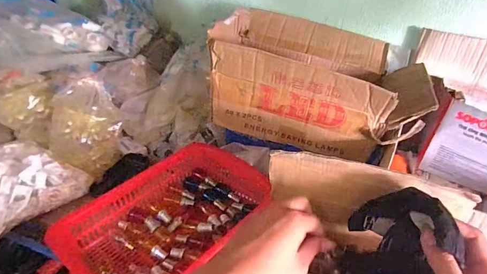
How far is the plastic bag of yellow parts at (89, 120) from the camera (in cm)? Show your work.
Edge pixels: (95, 75), (95, 179)
Real size ≈ 18.8 cm
Size in pixels = 179 - 75 = 104 px
Focal length ≈ 330 px
Depth = focal length × real size / size in pixels = 330 × 18.8 / 104 = 59.7 cm
